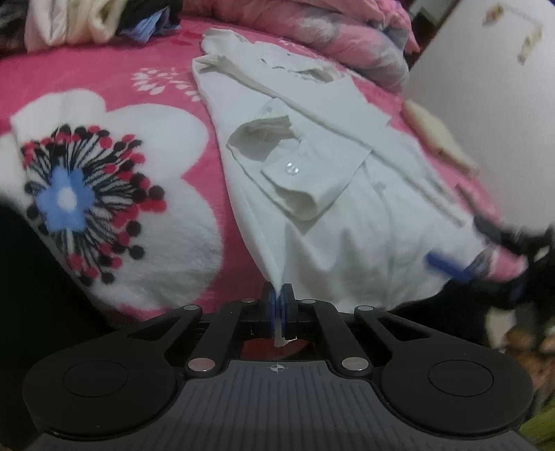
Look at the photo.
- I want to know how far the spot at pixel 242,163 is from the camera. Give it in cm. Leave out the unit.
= 19.7
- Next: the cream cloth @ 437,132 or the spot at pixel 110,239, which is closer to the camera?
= spot at pixel 110,239
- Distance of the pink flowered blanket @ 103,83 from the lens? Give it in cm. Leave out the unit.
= 19.2
